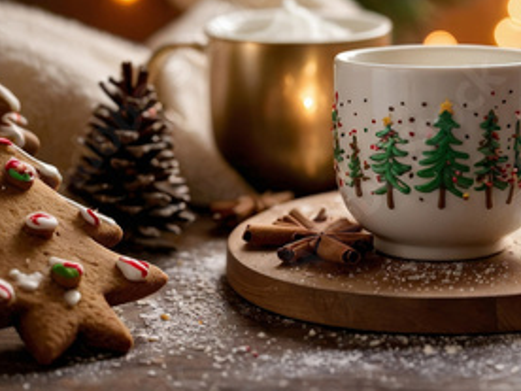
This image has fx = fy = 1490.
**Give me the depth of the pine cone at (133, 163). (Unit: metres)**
0.702m

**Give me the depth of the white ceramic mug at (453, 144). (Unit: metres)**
0.608m

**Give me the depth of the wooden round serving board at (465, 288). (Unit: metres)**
0.593m

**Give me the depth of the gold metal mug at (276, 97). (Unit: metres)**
0.740m

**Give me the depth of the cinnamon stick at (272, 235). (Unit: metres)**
0.647m

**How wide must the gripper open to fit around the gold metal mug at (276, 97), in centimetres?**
9.2cm

